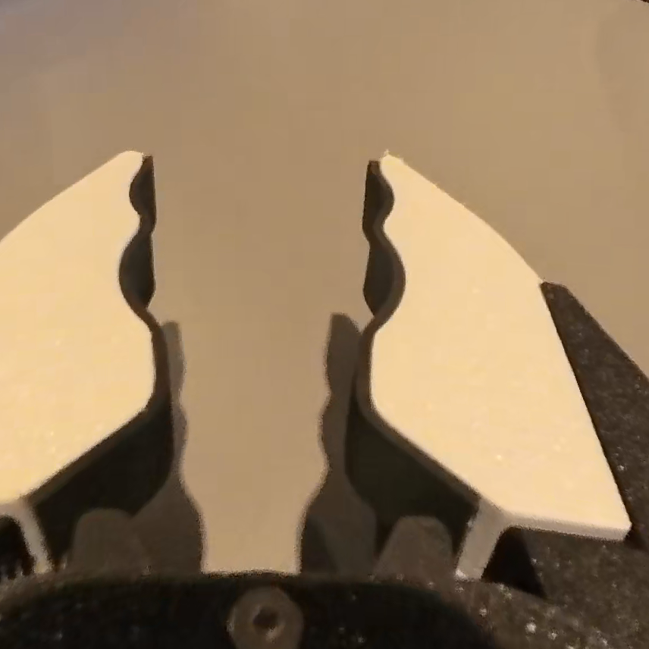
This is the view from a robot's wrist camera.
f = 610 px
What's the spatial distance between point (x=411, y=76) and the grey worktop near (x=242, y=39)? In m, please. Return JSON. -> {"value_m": 0.100}
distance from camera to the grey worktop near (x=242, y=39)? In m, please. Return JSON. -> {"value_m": 0.311}
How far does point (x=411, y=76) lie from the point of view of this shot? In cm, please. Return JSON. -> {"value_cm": 28.2}
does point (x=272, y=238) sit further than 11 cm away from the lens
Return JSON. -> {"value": true}
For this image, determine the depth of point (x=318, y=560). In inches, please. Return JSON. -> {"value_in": 6.8}
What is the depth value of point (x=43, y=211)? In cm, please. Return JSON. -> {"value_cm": 9.7}
